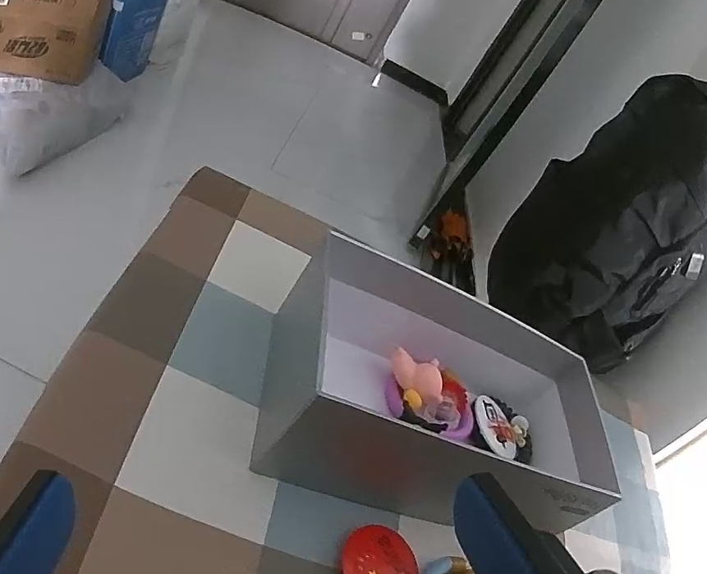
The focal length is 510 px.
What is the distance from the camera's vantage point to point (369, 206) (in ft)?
4.313

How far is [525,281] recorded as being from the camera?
0.627 meters

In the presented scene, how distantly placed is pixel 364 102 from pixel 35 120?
1.343 metres

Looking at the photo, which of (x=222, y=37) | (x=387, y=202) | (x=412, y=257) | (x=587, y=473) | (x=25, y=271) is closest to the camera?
(x=587, y=473)

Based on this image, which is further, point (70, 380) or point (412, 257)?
point (412, 257)

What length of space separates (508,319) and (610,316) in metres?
0.351

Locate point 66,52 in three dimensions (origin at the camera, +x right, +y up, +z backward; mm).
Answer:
(-524, 476, -791)

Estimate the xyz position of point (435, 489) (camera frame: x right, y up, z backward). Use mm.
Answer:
(37, -84, -202)

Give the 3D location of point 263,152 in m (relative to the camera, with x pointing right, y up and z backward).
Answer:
(-0.220, 0.347, -1.247)

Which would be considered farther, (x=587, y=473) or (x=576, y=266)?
(x=576, y=266)

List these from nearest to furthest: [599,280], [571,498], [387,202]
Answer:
[571,498], [599,280], [387,202]

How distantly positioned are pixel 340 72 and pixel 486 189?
1.033 m

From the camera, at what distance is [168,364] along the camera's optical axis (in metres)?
0.210

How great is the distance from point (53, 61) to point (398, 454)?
98.5 centimetres

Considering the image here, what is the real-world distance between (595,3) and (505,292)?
0.646 metres

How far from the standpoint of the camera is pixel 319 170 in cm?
132.4

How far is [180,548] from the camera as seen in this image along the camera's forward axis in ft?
0.516

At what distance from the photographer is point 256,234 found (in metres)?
0.305

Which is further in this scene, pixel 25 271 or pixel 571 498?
pixel 25 271

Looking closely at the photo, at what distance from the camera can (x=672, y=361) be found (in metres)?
0.521

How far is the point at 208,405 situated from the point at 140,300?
0.205 feet

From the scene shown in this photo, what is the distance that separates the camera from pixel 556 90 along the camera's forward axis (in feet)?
3.755

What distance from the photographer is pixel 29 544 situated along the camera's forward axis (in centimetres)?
6.8
